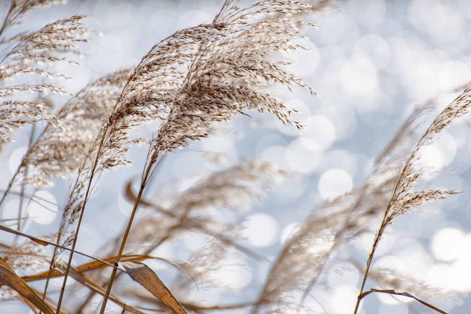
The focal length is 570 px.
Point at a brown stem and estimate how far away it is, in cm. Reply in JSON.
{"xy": [126, 232], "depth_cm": 89.7}
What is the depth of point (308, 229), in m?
1.038
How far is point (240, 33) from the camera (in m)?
0.924
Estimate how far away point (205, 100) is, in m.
0.905
